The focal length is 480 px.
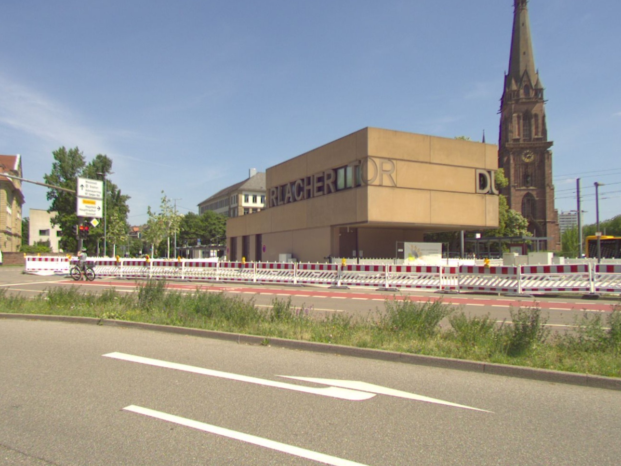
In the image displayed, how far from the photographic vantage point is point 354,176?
2551cm

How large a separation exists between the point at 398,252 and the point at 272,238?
30.7 ft

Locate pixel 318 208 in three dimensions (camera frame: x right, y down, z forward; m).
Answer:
(0.44, -1.38, 28.64)

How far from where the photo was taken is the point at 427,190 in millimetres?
26191

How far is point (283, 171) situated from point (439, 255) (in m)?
11.9

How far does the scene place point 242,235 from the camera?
1564 inches

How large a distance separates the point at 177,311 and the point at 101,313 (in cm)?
149

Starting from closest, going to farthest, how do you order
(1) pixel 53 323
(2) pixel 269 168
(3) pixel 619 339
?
(3) pixel 619 339 < (1) pixel 53 323 < (2) pixel 269 168

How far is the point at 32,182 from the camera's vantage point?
26.1 m

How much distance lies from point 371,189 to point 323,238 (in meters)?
4.89

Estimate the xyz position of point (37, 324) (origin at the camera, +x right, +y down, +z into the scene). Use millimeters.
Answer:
(-5381, 1752, 9037)

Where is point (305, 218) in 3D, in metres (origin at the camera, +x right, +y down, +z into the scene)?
(-0.36, -0.89, 30.10)

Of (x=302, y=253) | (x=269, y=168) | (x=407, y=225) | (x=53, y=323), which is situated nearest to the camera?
(x=53, y=323)

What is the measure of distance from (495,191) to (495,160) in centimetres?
180

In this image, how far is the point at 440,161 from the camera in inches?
1054

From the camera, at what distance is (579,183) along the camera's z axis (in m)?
38.0

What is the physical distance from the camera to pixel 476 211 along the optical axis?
2781cm

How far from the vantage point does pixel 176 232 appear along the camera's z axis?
1325 inches

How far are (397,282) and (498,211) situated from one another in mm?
8628

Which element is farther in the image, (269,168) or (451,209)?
(269,168)

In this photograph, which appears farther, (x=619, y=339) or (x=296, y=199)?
(x=296, y=199)

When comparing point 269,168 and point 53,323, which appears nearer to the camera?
point 53,323

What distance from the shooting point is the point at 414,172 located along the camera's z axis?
25.8m
